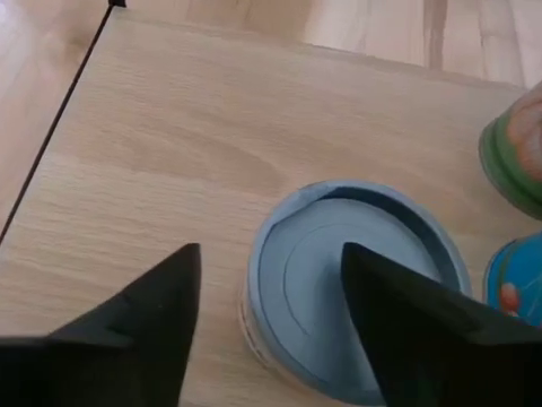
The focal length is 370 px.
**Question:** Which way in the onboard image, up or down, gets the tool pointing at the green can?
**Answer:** up

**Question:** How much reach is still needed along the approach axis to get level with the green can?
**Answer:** 6.5 centimeters

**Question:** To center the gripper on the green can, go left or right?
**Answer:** right

